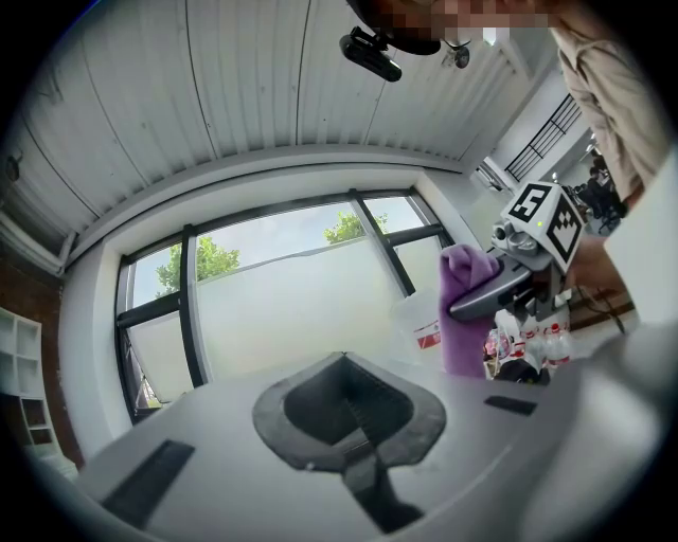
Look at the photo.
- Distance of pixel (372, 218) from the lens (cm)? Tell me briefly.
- Looks like 148.6 cm.
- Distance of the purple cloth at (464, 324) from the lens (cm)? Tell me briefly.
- Looks like 16.4 cm.
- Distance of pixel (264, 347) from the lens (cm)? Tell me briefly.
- Looks like 99.5 cm.
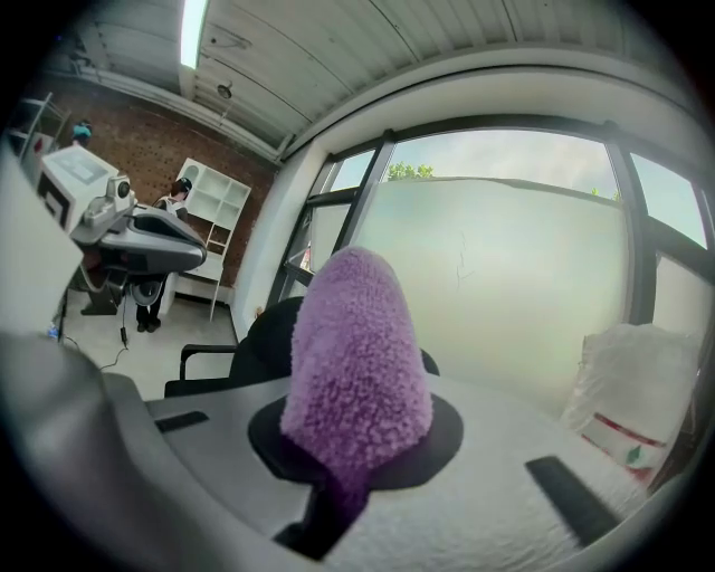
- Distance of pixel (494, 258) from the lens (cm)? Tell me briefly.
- Looks like 67.1 cm.
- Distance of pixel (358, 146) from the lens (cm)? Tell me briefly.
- Looks like 159.7 cm.
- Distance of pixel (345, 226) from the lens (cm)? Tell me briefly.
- Looks like 125.9 cm.
